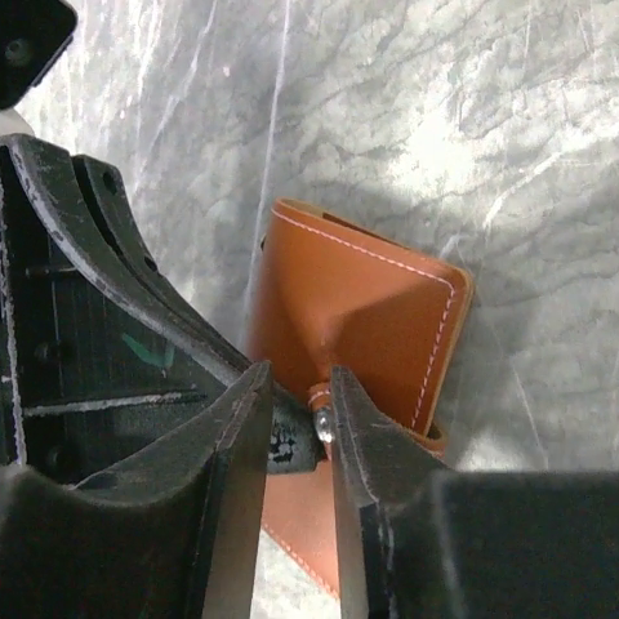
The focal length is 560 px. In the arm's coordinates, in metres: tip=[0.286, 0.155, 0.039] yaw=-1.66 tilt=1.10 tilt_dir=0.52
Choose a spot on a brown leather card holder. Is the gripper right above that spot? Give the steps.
Brown leather card holder: pixel (361, 303)
Spot straight below the gripper: (376, 365)
Gap right in the picture ≈ 0.011 m (measured in the arm's xy plane; from this camera angle, the point appears left of the landing spot)
Gap up in the picture ≈ 0.019 m
Picture right, in the arm's axes = (cos(yaw), sin(yaw)) = (cos(-1.66), sin(-1.66)) = (-0.089, -0.996)
Picture up, in the arm's axes = (-sin(yaw), cos(yaw)) = (0.996, -0.089)
Move = gap right × picture right + gap up × picture up = 0.011 × (-0.089, -0.996) + 0.019 × (0.996, -0.089) = (0.018, -0.013) m
New position = tip + move = (0.286, 0.155) + (0.018, -0.013) = (0.304, 0.142) m
Distance to move = √(0.018² + (-0.013)²) = 0.022 m
Lined up (within 0.02 m)? 0.022 ≥ 0.02, so no
